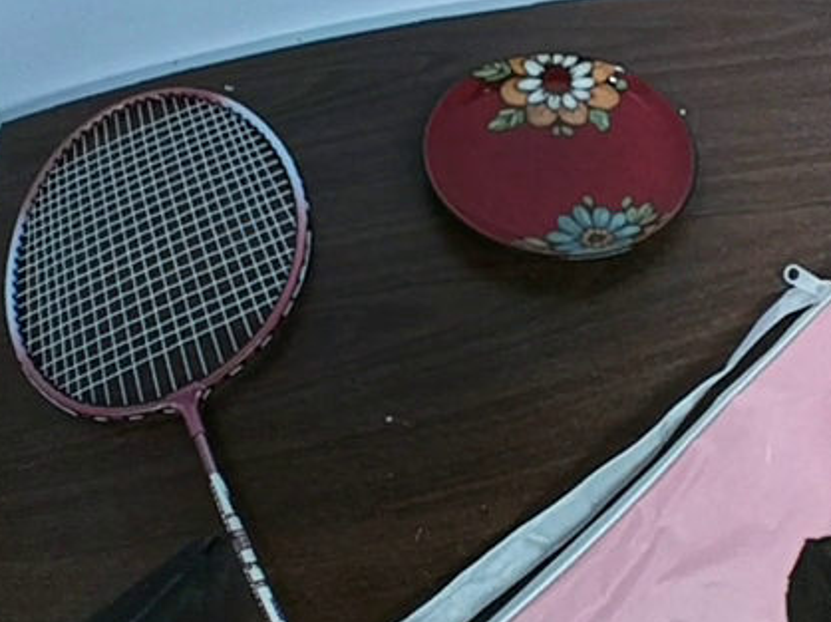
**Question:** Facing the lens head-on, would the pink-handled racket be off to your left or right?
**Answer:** Right

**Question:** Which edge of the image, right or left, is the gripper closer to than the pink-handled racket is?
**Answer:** Right

